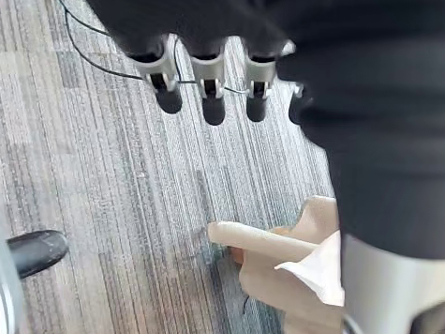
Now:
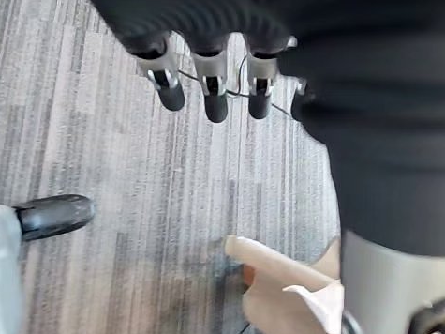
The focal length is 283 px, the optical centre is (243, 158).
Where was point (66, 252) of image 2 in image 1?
[51, 289]
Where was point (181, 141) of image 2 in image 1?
[135, 145]
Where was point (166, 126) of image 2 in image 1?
[114, 134]
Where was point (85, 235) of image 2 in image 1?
[66, 266]
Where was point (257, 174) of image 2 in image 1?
[220, 157]
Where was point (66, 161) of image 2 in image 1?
[19, 200]
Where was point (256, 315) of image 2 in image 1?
[254, 290]
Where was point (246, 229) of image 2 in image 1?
[224, 212]
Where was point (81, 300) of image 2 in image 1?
[83, 328]
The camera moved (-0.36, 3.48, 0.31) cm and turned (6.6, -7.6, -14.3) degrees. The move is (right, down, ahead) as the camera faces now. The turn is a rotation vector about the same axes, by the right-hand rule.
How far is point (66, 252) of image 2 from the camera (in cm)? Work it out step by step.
Same point in image 1: (51, 289)
Lens distortion: small
With the camera's turn undone = (51, 289) rotated by (-6.6, 7.6, 14.3) degrees = (65, 271)
Shift in y = 271 - 252 = 19 px
Pixels from centre = 271 - 158 = 113 px
Depth = (focal length * move down - pixels from centre * move ahead) / shift = (283 * 3.48 - 113 * 0.31) / 19 = (984.84 - 35.03) / 19 = 949.81 / 19 = 50.0 cm
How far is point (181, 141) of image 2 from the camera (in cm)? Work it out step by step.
Same point in image 1: (135, 145)
Lens distortion: small
With the camera's turn undone = (135, 145) rotated by (-6.6, 7.6, 14.3) degrees = (178, 157)
Shift in y = 157 - 141 = 16 px
Pixels from centre = 157 - 158 = -1 px
Depth = (focal length * move down - pixels from centre * move ahead) / shift = (283 * 3.48 - (-1) * 0.31) / 16 = (984.84 - (-0.31)) / 16 = 985.15 / 16 = 61.6 cm
